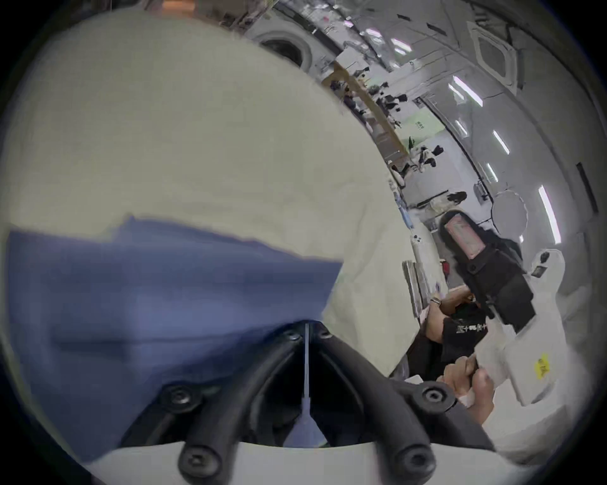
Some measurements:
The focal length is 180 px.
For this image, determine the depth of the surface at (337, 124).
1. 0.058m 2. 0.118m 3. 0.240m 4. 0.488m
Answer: 4
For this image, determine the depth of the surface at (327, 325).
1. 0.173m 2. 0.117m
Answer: 1
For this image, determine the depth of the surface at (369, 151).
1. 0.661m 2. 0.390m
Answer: 1
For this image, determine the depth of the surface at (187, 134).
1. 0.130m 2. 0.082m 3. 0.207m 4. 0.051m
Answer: 1
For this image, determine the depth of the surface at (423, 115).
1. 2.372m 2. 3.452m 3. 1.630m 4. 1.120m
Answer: 2
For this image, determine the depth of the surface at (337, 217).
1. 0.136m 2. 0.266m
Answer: 2
